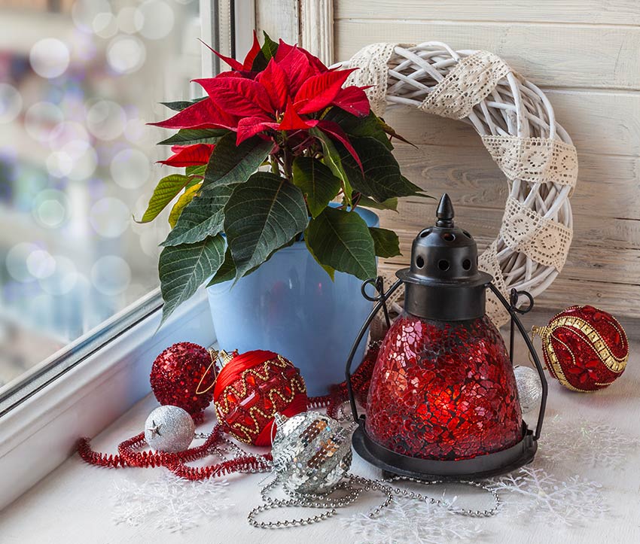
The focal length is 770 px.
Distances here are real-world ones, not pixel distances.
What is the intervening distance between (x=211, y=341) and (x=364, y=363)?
0.29 meters

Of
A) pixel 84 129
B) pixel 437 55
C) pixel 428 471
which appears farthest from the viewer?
pixel 437 55

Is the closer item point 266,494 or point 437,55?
point 266,494

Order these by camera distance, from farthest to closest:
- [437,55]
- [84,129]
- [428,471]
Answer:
[437,55]
[84,129]
[428,471]

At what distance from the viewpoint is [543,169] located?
102cm

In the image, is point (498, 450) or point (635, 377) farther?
point (635, 377)

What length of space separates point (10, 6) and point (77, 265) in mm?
298

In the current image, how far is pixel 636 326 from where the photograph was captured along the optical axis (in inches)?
47.3

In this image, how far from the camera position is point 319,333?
0.93 m

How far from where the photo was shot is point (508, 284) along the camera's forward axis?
108 cm

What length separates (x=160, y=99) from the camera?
109 cm

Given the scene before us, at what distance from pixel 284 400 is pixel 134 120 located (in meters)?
0.45

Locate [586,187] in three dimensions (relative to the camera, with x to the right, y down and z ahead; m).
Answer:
(0.40, -0.13, 1.16)

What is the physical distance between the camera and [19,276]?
2.64ft

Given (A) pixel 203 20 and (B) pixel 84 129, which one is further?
(A) pixel 203 20

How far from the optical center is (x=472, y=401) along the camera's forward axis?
2.35ft

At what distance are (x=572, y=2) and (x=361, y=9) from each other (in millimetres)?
307

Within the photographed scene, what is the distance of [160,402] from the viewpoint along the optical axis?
93 cm

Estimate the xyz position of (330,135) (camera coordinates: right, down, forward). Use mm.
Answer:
(11, -152, 854)

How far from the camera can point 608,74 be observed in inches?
43.9

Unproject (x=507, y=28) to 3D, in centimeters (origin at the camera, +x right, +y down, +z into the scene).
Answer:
(28, -36, 113)

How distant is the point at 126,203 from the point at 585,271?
0.69 m

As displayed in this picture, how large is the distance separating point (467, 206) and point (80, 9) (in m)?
0.63
